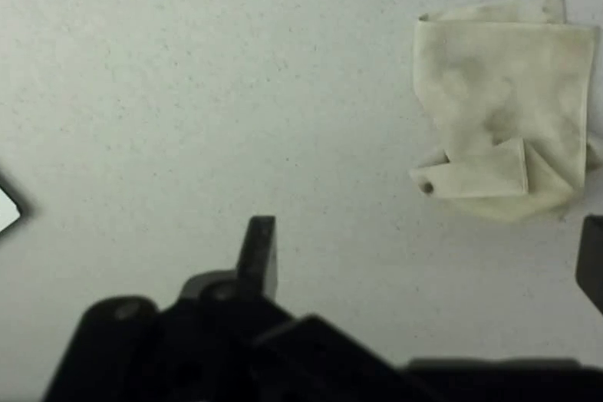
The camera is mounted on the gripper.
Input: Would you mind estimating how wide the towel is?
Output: 142 mm.
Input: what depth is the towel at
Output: 494 mm.
